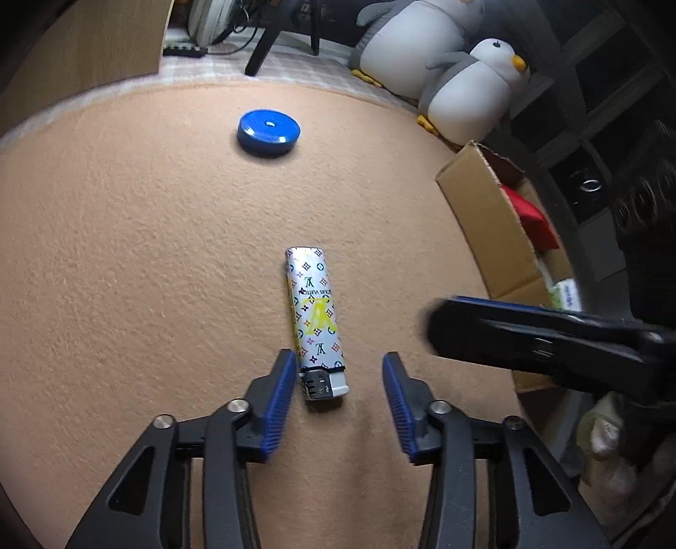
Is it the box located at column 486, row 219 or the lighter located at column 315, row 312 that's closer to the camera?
the lighter

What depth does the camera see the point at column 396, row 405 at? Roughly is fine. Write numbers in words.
nine centimetres

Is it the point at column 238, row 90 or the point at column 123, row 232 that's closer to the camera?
the point at column 123, row 232

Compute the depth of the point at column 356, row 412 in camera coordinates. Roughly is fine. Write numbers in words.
thirteen centimetres

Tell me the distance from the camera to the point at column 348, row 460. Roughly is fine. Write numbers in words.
twelve centimetres

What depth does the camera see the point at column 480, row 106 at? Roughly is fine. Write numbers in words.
twenty-six centimetres

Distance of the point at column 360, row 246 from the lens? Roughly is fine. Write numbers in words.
eighteen centimetres

